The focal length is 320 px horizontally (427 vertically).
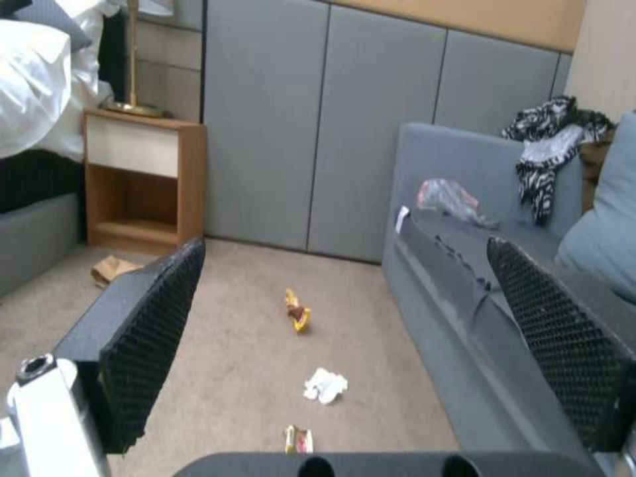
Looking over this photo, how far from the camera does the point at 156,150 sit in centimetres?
131.5

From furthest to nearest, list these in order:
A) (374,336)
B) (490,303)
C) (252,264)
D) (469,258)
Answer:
1. (252,264)
2. (374,336)
3. (469,258)
4. (490,303)

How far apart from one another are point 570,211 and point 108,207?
1963 millimetres

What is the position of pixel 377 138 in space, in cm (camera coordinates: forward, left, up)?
(163.2, -30.2, 37.5)

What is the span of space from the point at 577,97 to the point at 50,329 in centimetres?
214.4

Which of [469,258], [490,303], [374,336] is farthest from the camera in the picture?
[374,336]

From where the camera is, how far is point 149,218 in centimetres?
162.1

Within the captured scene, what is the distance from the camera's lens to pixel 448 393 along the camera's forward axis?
86.6cm

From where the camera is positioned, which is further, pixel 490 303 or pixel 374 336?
pixel 374 336

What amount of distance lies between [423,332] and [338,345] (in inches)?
10.76

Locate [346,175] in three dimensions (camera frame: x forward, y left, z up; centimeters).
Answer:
(167.7, -15.2, 24.0)

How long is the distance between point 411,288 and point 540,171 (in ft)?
2.427

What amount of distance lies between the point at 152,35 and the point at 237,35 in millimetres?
400

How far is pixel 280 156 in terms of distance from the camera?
5.427ft

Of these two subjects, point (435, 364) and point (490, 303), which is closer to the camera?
point (490, 303)

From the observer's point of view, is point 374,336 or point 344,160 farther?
point 344,160

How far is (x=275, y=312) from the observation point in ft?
3.782

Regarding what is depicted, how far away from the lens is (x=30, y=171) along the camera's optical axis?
1.048 meters

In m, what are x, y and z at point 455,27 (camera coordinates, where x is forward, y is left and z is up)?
(1.511, -0.651, 0.743)

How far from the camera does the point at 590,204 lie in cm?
118.9

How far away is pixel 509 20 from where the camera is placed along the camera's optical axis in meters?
1.506

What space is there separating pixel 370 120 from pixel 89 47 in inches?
48.33

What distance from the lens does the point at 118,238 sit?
1.423 meters
